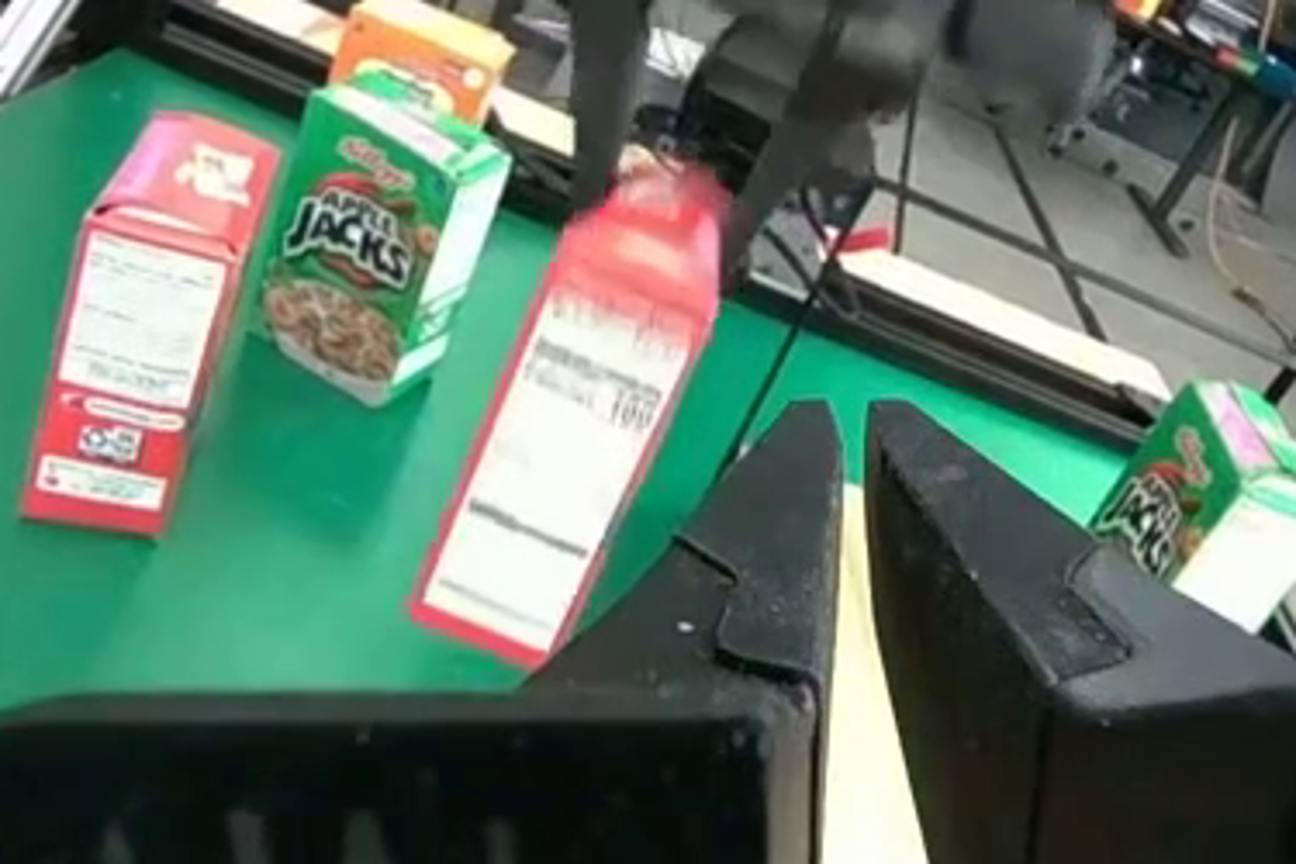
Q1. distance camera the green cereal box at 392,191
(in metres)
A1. 0.441

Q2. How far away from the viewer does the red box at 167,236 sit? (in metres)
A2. 0.320

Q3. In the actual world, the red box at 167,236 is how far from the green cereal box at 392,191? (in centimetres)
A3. 12.5

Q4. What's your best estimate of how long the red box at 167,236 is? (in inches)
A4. 5.4

